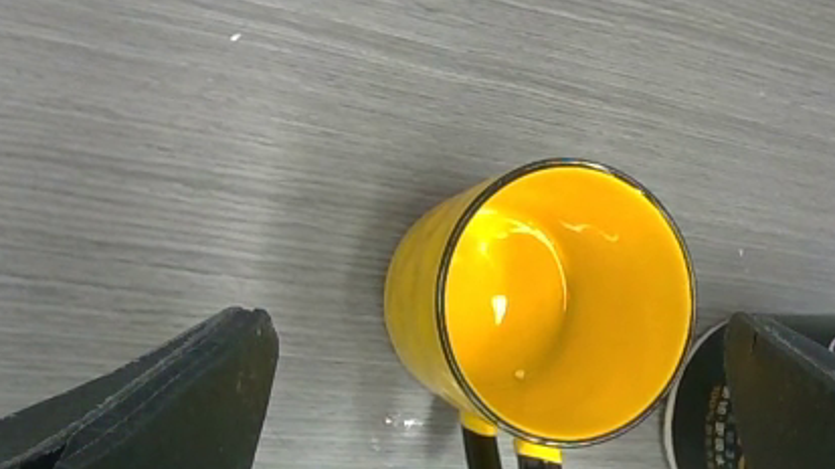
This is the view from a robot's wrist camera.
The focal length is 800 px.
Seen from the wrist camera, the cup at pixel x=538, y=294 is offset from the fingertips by 1.4 cm right.
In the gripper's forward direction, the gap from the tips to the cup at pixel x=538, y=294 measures 10.7 cm.
